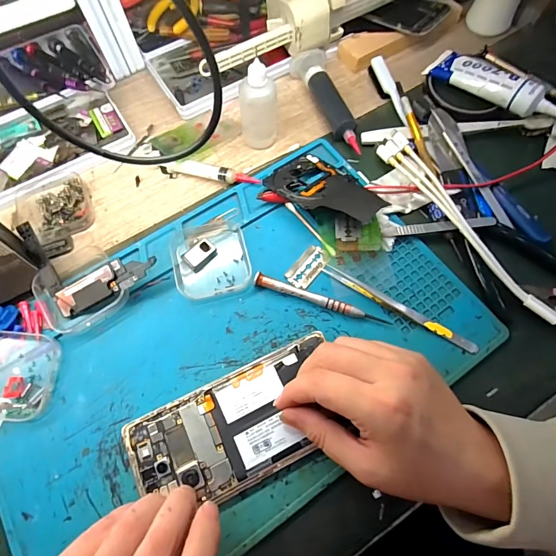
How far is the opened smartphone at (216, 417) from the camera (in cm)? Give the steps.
Edges: (122, 439), (324, 340)
Physical span across the view: about 16.2 cm
Span in pixels = sqrt((324 - 122)^2 + (439 - 340)^2) = 225 px
Focal length: about 370 px
Distance from the camera = focal length * physical span / span in pixels = 370 * 16.2 / 225 = 26.6 cm
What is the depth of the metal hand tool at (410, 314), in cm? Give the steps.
Edges: (324, 267), (478, 351)
Physical span across the view: about 14.4 cm
Span in pixels = sqrt((478 - 324)^2 + (351 - 267)^2) = 175 px
Distance from the camera = focal length * physical span / span in pixels = 370 * 14.4 / 175 = 30.4 cm
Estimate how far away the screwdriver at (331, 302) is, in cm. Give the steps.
Edges: (254, 277), (388, 324)
Physical span across the view: about 11.7 cm
Span in pixels = sqrt((388 - 254)^2 + (324 - 277)^2) = 142 px
Distance from the camera = focal length * physical span / span in pixels = 370 * 11.7 / 142 = 30.5 cm
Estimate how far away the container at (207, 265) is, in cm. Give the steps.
Edges: (173, 269), (247, 251)
Physical span across the view: about 6.7 cm
Span in pixels = sqrt((247 - 173)^2 + (269 - 251)^2) = 76 px
Distance from the camera = focal length * physical span / span in pixels = 370 * 6.7 / 76 = 32.6 cm
